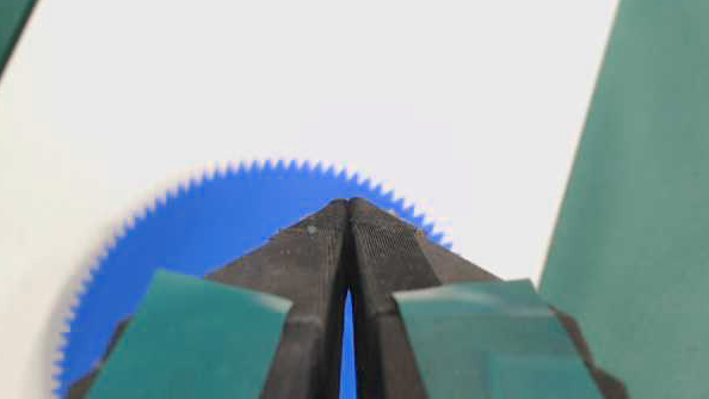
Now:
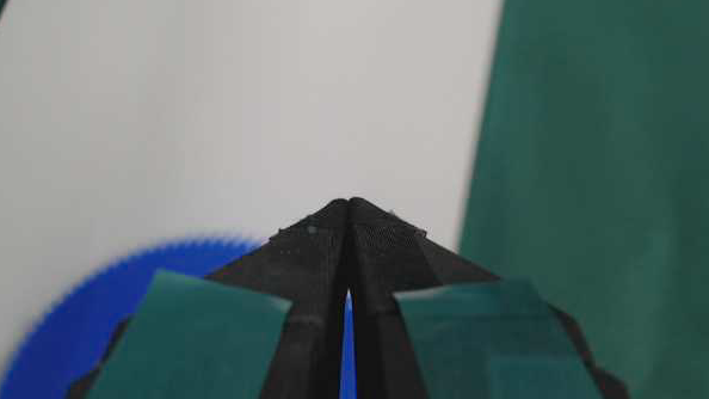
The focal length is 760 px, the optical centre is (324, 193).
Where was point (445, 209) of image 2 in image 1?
[556, 159]
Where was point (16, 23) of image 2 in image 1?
out of view
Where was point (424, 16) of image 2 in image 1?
out of view
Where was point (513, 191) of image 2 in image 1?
[630, 149]
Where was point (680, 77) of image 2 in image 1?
out of view
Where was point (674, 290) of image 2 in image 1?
out of view
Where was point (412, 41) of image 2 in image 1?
out of view
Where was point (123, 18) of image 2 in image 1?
out of view
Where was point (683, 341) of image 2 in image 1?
out of view
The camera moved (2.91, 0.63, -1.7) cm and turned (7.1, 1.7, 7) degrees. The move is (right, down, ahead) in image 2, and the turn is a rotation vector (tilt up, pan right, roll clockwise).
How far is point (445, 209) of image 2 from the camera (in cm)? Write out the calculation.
In image 1: (556, 159)
Lens distortion: small
Corrected for the turn = (556, 159) rotated by (-7.1, -1.7, -7) degrees = (531, 227)
Shift in x = 531 - 445 = 86 px
Pixels from centre = 531 - 324 = 207 px
Depth = (focal length × move right - pixels from centre × move ahead) / shift = (760 × 2.91 - 207 × (-1.7)) / 86 = (2211.6 - (-351.9)) / 86 = 2563.5 / 86 = 29.8 cm
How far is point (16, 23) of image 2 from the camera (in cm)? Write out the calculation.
In image 1: out of view, so can't triangulate
Depth ≈ 31.8 cm
